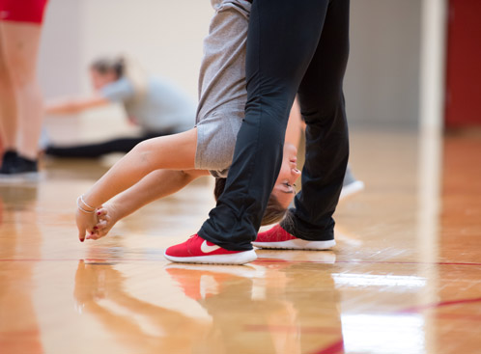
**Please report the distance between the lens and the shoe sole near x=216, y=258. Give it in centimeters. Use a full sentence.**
In this image, the depth of the shoe sole near x=216, y=258 is roughly 349.2 cm.

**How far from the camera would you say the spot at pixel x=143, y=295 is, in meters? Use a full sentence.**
The camera is separated from the spot at pixel x=143, y=295 by 3.246 m.

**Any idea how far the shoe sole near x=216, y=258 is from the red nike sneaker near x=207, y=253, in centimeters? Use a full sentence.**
The real-world distance between the shoe sole near x=216, y=258 and the red nike sneaker near x=207, y=253 is approximately 3.3 cm.

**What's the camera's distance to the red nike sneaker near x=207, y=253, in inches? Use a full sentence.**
The z-distance from the camera to the red nike sneaker near x=207, y=253 is 137.4 in.

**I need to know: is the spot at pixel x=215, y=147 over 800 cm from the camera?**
no

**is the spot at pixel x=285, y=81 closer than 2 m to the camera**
no

